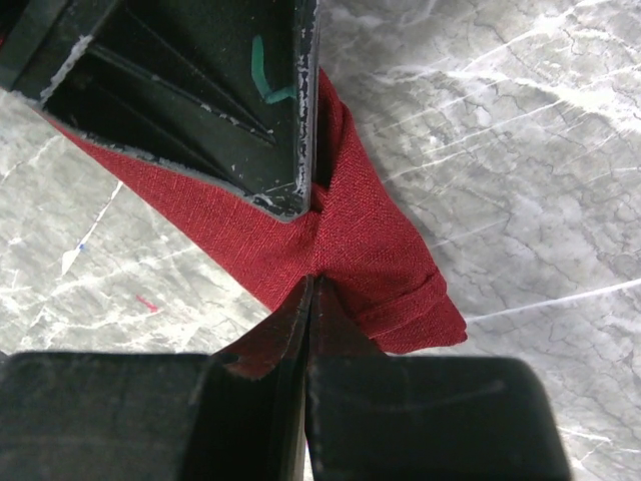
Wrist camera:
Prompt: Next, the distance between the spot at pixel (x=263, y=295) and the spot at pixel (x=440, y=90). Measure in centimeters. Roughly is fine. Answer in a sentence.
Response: The distance is about 11 cm.

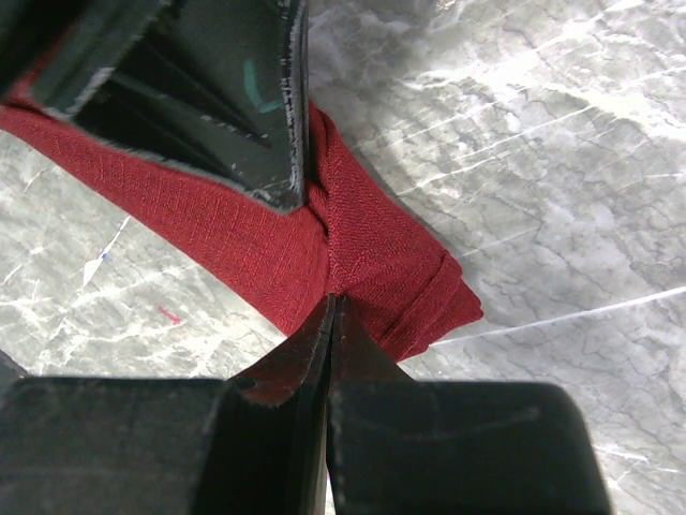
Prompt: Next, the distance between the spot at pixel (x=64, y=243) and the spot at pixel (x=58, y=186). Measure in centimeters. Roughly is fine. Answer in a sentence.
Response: The distance is about 3 cm.

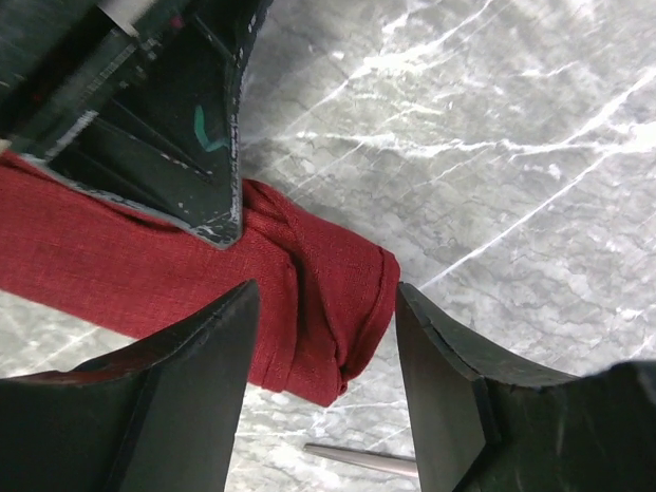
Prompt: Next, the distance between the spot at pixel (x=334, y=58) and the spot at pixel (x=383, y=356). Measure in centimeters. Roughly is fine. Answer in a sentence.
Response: The distance is about 15 cm.

